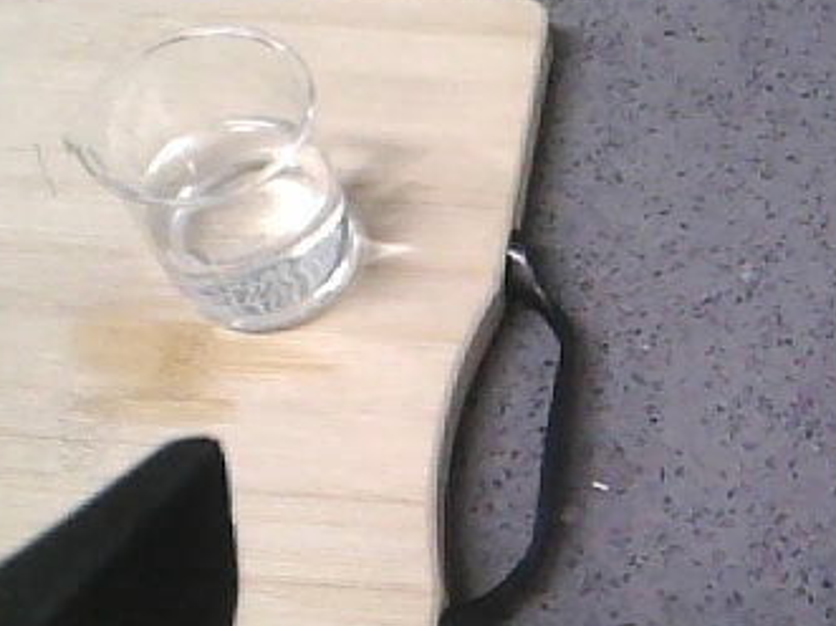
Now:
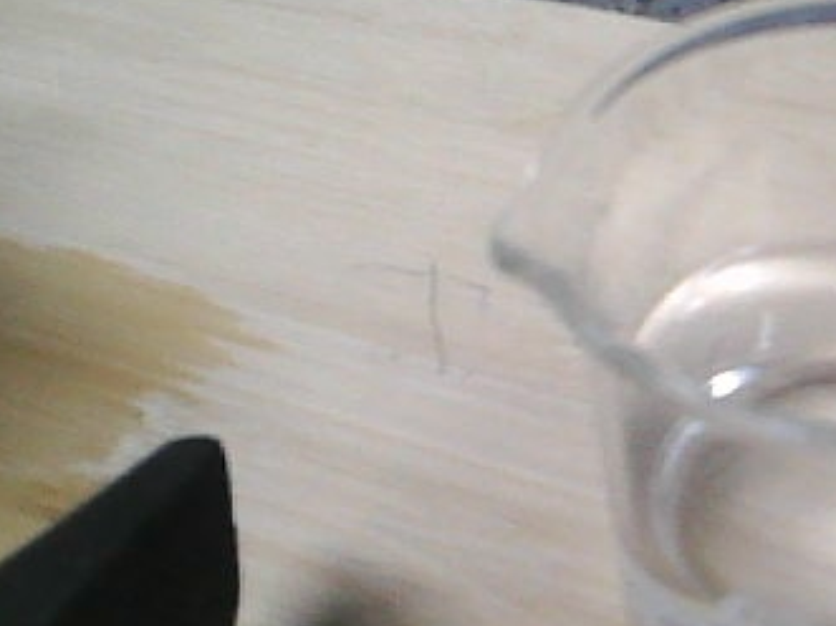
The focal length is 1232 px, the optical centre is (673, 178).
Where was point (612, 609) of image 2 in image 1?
[157, 278]
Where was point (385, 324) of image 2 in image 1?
[17, 178]
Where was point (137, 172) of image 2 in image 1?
out of view
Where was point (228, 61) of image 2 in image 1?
out of view
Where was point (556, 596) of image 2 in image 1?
[131, 279]
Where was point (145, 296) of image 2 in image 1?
out of view
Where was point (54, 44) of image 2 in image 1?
out of view
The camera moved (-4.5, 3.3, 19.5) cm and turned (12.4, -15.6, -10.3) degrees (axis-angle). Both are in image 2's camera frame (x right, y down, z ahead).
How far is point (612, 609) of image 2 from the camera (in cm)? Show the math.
Match in image 1: (157, 278)
Lens distortion: small
Without the rotation = (157, 278) rotated by (-12.4, 15.6, 10.3) degrees = (476, 475)
Shift in x = 476 - 612 = -136 px
Pixels from centre = 476 - 673 = -197 px
Depth = (focal length · move right - pixels from centre · move ahead) / shift = (1232 · (-4.5) - (-197) · 19.5) / (-136) = (-5544 - (-3841.5)) / (-136) = -1702.5 / (-136) = 12.5 cm
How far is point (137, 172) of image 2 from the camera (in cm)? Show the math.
Match in image 1: out of view, so can't triangulate
Depth ≈ 19.6 cm
